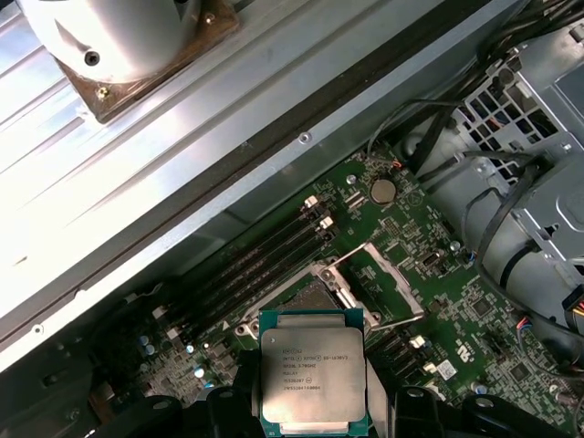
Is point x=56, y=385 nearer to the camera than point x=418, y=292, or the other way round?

point x=56, y=385

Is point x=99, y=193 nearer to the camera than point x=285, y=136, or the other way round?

point x=285, y=136

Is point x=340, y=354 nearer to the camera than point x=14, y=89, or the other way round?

point x=340, y=354

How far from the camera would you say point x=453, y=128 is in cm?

around 31.9 cm

